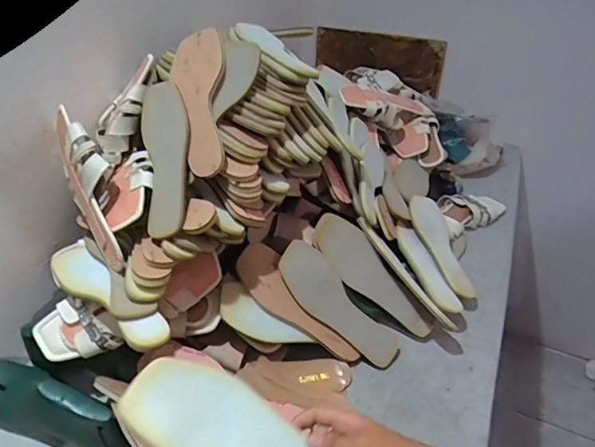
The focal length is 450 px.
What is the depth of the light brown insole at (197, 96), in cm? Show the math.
Edges: (200, 30), (200, 177)
True span ~ 21.5 cm
Span in pixels = 177 - 30 = 147 px
Distance from the camera = focal length * true span / span in pixels = 450 * 21.5 / 147 = 65.8 cm
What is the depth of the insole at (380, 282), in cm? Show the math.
Edges: (322, 215), (422, 337)
True span ~ 26.8 cm
Span in pixels = sqrt((422 - 322)**2 + (337 - 215)**2) = 158 px
Distance from the camera = focal length * true span / span in pixels = 450 * 26.8 / 158 = 76.3 cm
